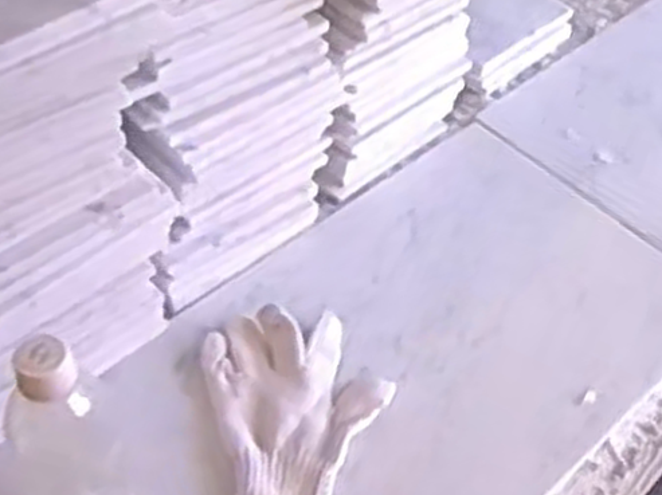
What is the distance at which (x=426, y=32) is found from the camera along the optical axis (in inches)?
35.26

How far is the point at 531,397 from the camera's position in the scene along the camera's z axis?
81.7cm

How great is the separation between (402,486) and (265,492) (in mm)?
99

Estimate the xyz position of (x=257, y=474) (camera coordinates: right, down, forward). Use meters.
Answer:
(-0.053, 0.163, 0.755)

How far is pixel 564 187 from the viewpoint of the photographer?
98.2 cm

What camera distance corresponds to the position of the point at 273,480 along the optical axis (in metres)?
0.753

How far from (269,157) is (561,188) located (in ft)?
0.998

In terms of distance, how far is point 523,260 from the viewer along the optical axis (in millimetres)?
918

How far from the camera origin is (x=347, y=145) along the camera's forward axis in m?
0.916

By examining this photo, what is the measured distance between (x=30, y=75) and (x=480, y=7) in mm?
653

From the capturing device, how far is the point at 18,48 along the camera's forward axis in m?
0.537

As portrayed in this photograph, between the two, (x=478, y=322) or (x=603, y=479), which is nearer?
(x=603, y=479)

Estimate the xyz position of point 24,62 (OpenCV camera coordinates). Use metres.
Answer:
(-0.162, -0.098, 0.542)

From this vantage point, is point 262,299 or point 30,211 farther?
point 262,299

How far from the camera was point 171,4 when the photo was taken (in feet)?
2.245

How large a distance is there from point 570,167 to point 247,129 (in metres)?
0.362

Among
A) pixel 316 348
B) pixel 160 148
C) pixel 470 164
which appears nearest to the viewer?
pixel 160 148

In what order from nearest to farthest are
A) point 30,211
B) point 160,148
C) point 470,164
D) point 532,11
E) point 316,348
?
point 30,211
point 160,148
point 316,348
point 470,164
point 532,11

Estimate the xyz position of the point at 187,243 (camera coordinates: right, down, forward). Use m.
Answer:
(-0.117, -0.004, 0.842)

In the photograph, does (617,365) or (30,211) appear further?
(617,365)

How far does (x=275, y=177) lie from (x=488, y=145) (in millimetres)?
253

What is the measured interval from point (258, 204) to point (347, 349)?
0.145 meters

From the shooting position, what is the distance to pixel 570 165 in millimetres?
999
